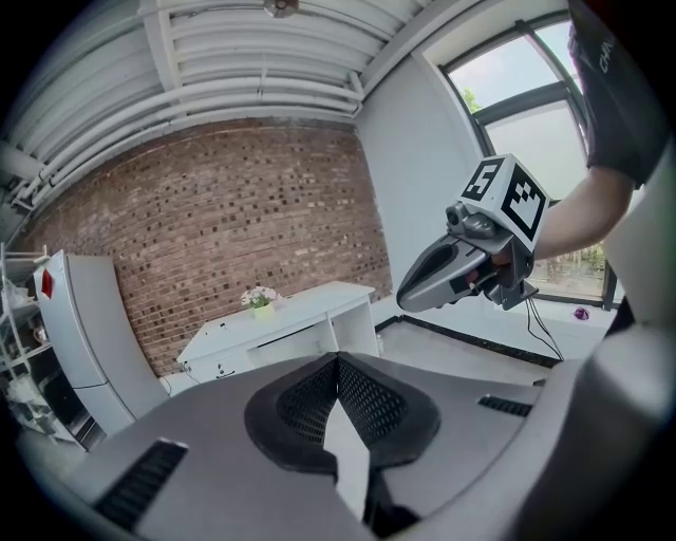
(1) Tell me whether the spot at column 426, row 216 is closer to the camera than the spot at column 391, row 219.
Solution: Yes.
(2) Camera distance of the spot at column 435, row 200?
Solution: About 4.2 ft.
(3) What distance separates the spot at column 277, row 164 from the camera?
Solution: I'd estimate 4.4 ft.
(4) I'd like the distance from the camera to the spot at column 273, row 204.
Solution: It's roughly 4.4 ft from the lens.
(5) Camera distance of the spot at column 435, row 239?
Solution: Approximately 4.5 ft.
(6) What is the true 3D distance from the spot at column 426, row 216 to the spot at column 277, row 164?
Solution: Roughly 5.0 ft in a straight line.
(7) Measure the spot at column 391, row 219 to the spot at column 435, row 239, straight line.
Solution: ~1.9 ft
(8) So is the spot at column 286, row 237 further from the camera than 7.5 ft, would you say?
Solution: No.
